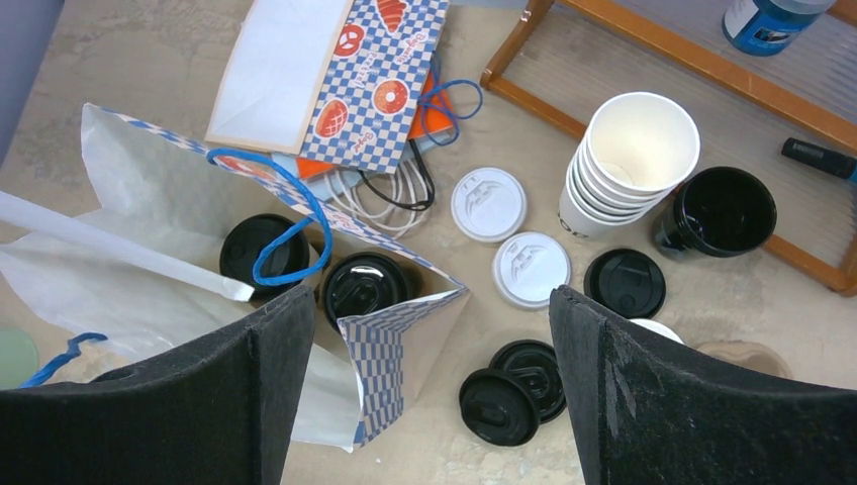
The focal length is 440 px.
Question: If the camera panned left, would the blue-checked paper bag at (177,201)'s distance from the centre of the view grow?
Answer: No

Question: Judged from the camera's view, is the sentence 'the glossy black plastic lid at (525,359) is not on the gripper's right' false or true?
Answer: False

Question: Should a hand pushing the glossy black plastic lid at (525,359) toward the gripper rest on its right side, camera's view?
Answer: Yes

